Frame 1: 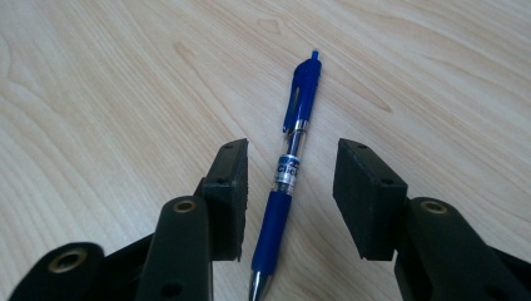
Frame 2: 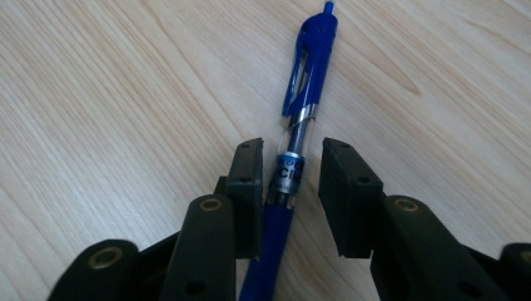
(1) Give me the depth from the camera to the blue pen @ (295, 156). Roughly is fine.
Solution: Roughly 10 cm.
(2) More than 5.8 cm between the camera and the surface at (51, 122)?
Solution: Yep
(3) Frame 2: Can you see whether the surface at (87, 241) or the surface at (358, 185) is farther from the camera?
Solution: The surface at (87, 241), it's more distant.
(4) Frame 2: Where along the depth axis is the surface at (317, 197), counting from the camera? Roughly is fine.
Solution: It's 11 cm away.
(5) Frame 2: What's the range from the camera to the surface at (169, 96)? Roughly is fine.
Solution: Estimated at 12 cm.
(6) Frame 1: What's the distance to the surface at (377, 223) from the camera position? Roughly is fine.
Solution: That's 8 cm.
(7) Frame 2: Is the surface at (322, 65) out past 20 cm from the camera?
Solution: Nope
